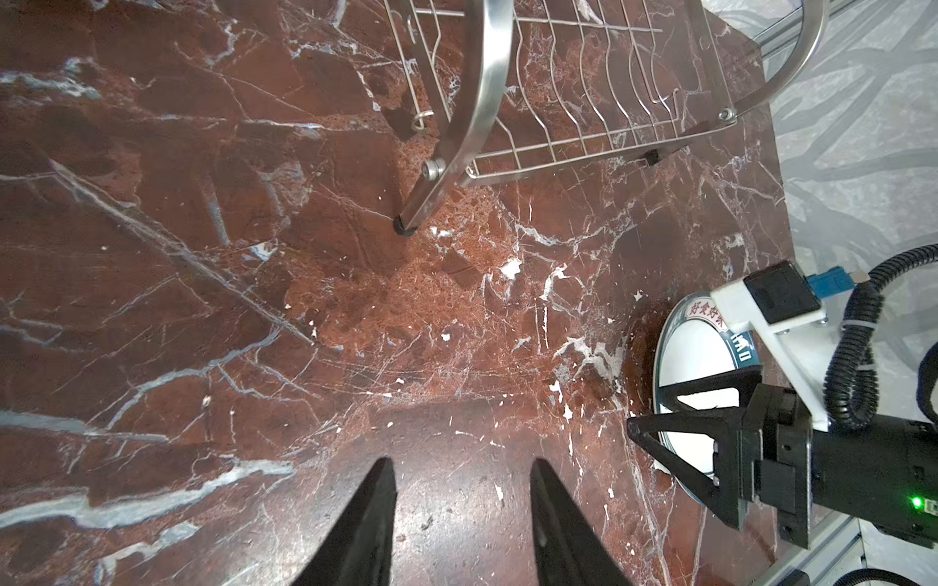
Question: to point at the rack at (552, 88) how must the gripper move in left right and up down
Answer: right 8.6 centimeters / up 10.9 centimeters

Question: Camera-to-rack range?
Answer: ~31.6 centimeters

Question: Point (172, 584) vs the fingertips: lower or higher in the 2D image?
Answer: lower

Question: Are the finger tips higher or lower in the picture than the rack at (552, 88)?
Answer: lower

